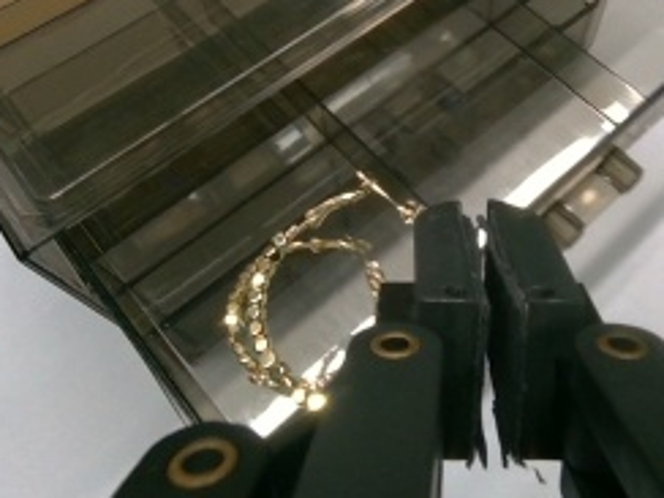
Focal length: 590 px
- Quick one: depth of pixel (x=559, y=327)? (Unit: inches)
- 2.9 in
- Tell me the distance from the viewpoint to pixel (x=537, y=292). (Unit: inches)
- 3.0 in
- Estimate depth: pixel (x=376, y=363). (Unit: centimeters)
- 7.0 cm
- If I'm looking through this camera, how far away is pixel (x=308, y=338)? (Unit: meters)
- 0.233 m
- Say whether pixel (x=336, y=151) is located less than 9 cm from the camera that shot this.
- No
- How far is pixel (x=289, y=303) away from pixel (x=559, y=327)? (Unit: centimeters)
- 17.2 cm
